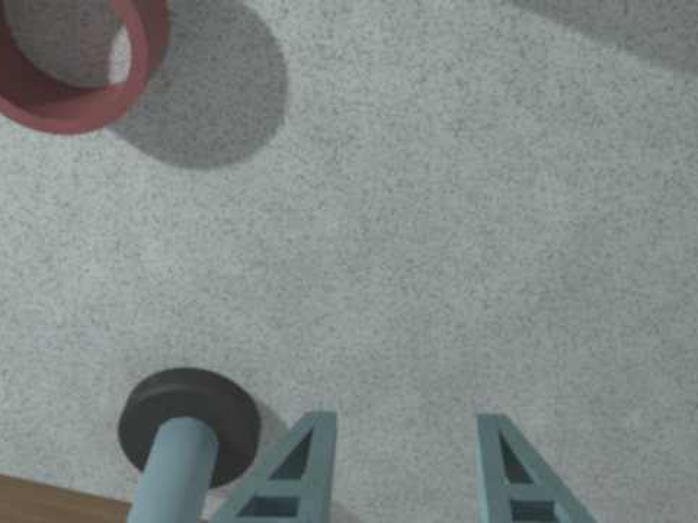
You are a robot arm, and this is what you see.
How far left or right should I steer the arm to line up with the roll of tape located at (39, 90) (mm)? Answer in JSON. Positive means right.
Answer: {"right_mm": -190}
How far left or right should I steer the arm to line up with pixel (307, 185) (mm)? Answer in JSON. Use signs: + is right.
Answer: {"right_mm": -59}
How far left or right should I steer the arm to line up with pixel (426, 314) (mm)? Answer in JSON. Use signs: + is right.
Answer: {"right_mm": 9}
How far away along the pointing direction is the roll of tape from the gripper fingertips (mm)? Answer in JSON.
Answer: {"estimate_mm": 334}
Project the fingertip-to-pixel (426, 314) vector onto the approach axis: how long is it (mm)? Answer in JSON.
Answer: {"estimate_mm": 359}
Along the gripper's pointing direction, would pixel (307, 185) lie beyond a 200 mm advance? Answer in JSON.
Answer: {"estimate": true}
